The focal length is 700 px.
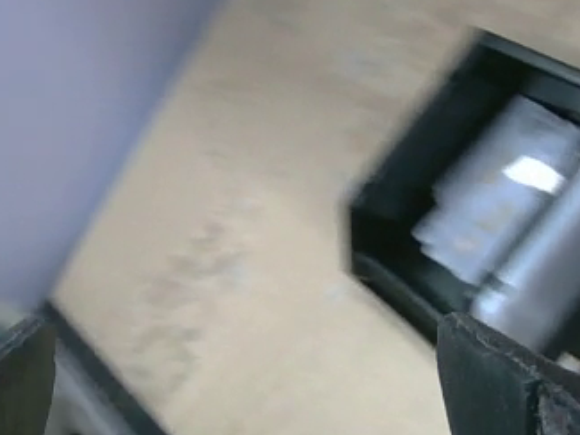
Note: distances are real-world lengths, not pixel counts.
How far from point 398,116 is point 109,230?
350 mm

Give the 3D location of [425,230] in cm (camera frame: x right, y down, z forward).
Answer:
(9.3, 1.0, 49.1)

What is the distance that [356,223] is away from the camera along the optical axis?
47.1cm

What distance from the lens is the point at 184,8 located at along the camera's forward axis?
31.37 inches

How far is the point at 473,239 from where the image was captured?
1.522 feet

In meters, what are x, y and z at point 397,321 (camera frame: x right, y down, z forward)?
(0.076, 0.075, 0.501)

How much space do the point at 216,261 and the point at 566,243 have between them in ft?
1.089

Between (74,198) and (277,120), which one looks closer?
(277,120)

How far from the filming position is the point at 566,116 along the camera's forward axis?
1.507 feet

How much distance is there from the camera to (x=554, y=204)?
1.255ft

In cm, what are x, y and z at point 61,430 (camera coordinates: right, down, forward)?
(-20.9, 19.5, 62.1)

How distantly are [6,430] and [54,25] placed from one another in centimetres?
67.1

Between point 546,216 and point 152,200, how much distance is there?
1.450ft

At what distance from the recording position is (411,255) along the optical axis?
49.5cm

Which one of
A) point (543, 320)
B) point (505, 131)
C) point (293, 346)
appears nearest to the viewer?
point (543, 320)

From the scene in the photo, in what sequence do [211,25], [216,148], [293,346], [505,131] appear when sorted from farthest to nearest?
[211,25]
[216,148]
[293,346]
[505,131]

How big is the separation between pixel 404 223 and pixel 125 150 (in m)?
0.430

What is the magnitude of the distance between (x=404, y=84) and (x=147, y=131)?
0.321 metres

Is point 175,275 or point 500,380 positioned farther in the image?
point 175,275

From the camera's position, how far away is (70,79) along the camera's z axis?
0.745 metres

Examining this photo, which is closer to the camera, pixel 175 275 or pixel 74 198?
pixel 175 275

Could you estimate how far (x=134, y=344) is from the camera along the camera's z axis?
0.662 meters

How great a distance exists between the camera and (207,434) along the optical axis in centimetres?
56.8
